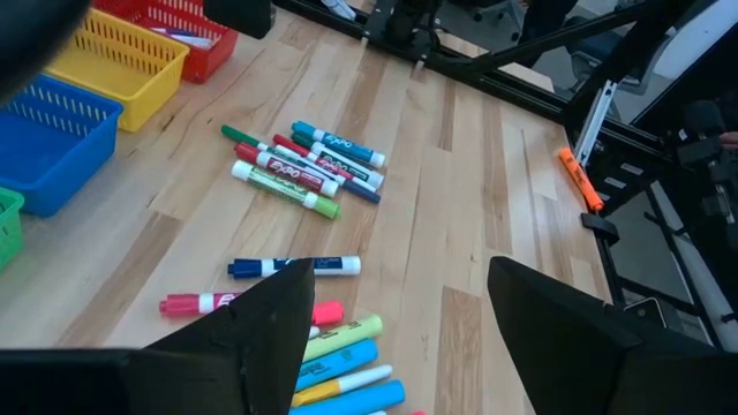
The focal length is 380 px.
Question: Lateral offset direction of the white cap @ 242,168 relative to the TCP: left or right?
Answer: left

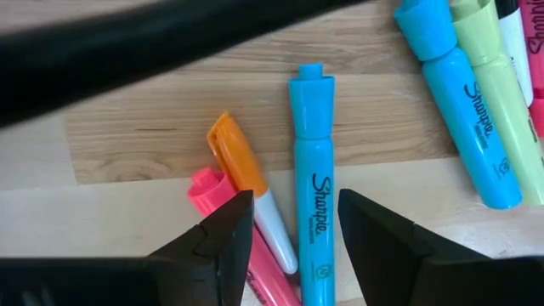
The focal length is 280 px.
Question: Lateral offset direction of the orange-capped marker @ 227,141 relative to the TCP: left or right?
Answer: left

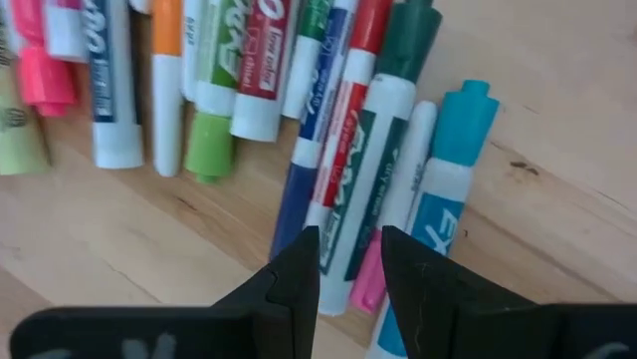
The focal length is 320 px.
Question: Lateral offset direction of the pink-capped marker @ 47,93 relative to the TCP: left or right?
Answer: left

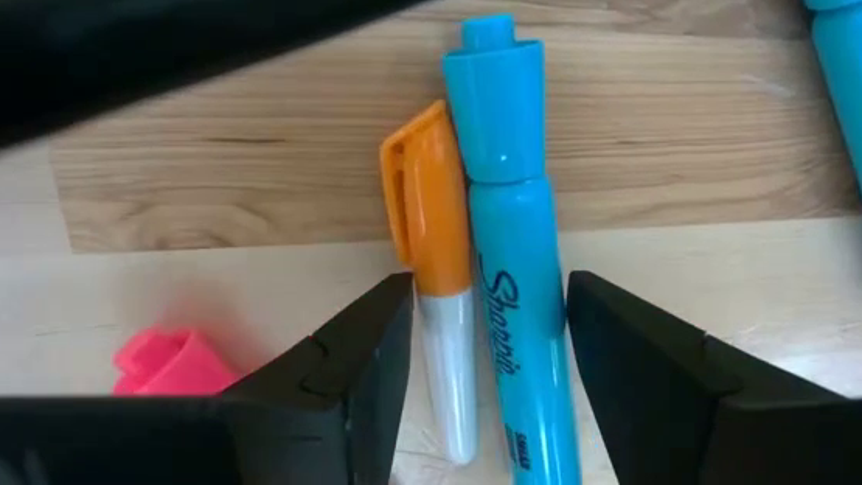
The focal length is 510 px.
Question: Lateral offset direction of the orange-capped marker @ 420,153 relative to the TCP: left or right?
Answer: left

